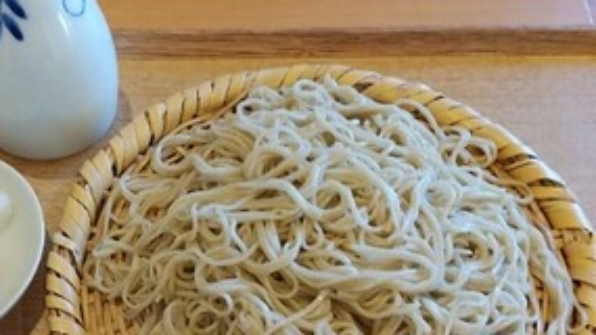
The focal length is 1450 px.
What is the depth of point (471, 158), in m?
0.71
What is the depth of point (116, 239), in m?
0.69
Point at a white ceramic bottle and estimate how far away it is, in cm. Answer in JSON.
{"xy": [34, 45], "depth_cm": 69.2}
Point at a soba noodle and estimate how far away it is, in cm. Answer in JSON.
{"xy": [323, 281], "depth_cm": 64.1}
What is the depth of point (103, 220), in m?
0.70
